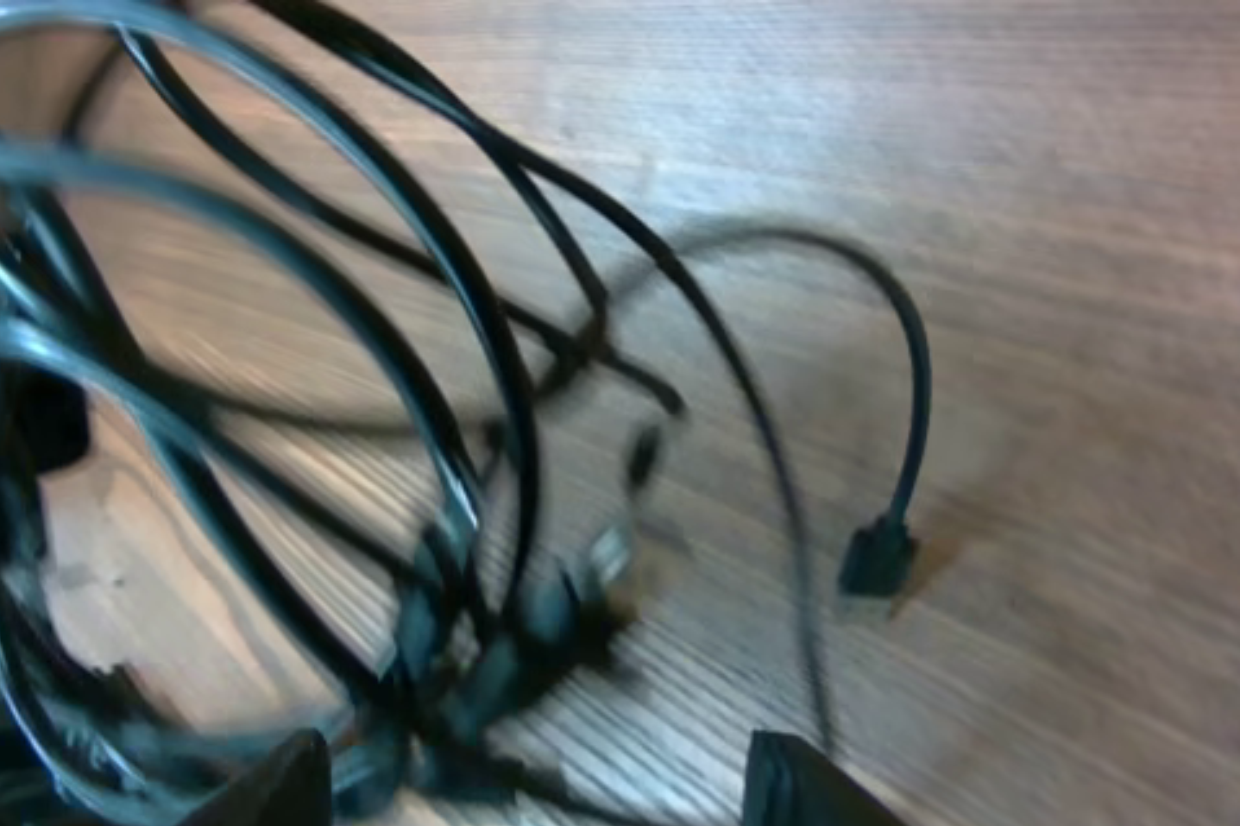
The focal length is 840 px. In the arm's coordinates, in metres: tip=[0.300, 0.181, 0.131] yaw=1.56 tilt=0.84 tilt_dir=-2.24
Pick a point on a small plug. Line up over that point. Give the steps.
Small plug: pixel (878, 558)
Where the gripper would land: (944, 633)
Error right in the image ≈ -0.015 m
Error up in the image ≈ 0.017 m
Image right, in the arm's axes = (cos(yaw), sin(yaw)) = (cos(1.56), sin(1.56)) = (0.011, 1.000)
Image up, in the arm's axes = (-sin(yaw), cos(yaw)) = (-1.000, 0.011)
Move = error right × image right + error up × image up = -0.015 × (0.011, 1.000) + 0.017 × (-1.000, 0.011) = (-0.017, -0.015) m
Goal = tip + move = (0.300, 0.181) + (-0.017, -0.015) = (0.283, 0.166) m
Distance to move = √((-0.017)² + (-0.015)²) = 0.023 m
Already lined up (within 0.02 m)? 0.023 ≥ 0.02, so no
